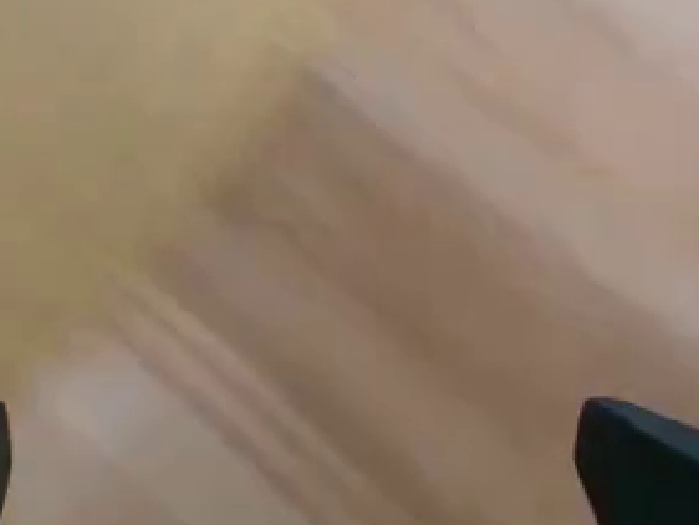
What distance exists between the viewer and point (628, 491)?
0.101 meters

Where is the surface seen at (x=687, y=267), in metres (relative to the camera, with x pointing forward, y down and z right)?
(0.144, 0.001, 0.056)

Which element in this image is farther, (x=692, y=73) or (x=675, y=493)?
(x=692, y=73)

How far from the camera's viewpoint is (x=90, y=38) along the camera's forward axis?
0.495ft

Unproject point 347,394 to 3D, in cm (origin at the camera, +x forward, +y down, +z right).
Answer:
(14.0, 2.3, -0.1)

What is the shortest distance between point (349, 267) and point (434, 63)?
40 millimetres

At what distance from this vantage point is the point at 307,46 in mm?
151

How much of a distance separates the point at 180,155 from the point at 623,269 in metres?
0.080

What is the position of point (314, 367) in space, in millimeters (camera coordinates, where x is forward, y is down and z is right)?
(141, 18, -6)

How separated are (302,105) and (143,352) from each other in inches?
2.10

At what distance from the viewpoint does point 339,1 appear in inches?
6.03

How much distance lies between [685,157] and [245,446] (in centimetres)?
9.0

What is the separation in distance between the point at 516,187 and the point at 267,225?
4.4 centimetres

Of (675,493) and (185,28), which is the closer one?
(675,493)

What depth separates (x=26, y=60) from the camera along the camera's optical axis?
0.150 metres

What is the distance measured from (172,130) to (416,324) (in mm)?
57

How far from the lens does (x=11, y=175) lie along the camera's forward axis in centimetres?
14.6

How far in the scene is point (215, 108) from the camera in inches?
5.85

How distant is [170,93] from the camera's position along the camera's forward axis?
0.489ft

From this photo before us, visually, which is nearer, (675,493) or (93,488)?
(675,493)

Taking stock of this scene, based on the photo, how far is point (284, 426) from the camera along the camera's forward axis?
13.9cm
